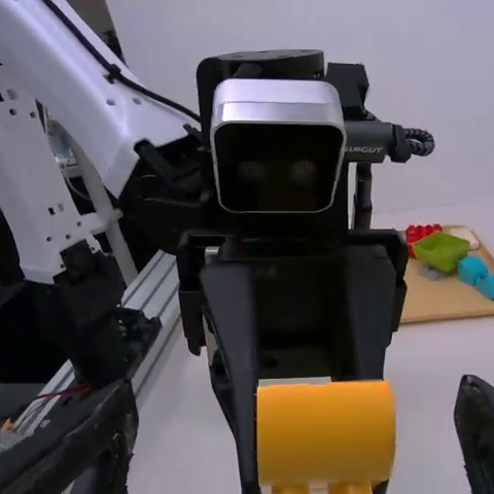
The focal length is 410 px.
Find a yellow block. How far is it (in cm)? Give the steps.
Location: (321, 432)
Edge pixels: (257, 434), (394, 432)
Apparent span = √((394 − 257)² + (434 − 432)²) = 137 px
True span ≈ 3.0 cm
Distance from the camera = focal length × true span ÷ apparent span = 410 × 3.0 ÷ 137 = 9.0 cm
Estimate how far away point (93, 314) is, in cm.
42.9
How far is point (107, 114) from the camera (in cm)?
25.9
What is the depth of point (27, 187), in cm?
35.9
